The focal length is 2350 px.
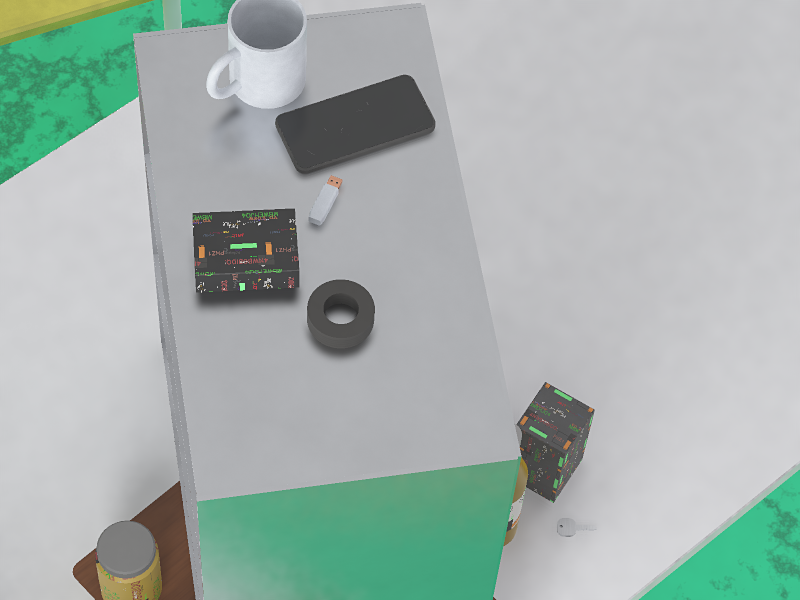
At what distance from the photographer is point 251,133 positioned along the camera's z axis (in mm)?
2220

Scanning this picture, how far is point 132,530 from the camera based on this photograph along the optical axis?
100.47 inches

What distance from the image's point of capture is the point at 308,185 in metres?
2.19

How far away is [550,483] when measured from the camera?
2.68 meters

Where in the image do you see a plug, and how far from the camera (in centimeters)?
[325, 200], 217.4 centimeters

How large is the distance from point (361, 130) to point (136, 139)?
0.79 metres

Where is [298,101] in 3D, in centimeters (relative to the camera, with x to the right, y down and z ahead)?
(-9.7, -19.0, 224.1)

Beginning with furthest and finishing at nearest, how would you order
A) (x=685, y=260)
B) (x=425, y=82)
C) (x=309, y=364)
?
1. (x=685, y=260)
2. (x=425, y=82)
3. (x=309, y=364)

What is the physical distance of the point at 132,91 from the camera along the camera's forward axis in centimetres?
403.8

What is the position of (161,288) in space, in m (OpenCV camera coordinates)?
(-0.264, -0.013, 2.598)

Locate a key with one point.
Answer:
(571,527)

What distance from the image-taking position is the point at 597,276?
2874mm

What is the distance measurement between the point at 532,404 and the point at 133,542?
1.544ft

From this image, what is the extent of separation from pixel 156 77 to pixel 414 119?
0.25 m

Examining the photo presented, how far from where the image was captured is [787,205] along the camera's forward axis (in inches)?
115.69

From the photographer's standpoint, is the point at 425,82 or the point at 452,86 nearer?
the point at 425,82

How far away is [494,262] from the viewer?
9.441 feet

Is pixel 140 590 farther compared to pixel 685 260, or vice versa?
pixel 685 260

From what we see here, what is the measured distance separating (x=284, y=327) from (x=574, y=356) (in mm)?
769
